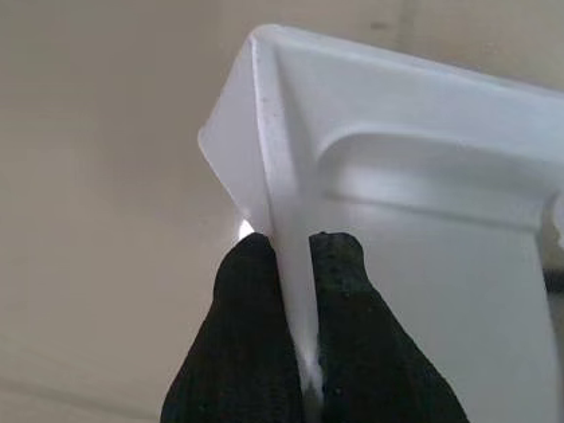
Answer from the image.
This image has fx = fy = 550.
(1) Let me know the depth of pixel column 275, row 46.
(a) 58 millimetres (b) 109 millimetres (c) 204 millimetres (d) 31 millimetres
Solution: b
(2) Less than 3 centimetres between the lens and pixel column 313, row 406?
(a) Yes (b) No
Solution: b
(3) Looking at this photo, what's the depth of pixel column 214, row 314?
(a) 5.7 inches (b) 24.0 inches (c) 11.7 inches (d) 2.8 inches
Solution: d
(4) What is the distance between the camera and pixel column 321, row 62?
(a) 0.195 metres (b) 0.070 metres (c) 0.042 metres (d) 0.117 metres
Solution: d
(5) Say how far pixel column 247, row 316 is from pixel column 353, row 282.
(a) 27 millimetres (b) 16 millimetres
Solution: b
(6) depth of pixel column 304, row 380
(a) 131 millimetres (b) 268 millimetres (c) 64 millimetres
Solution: c
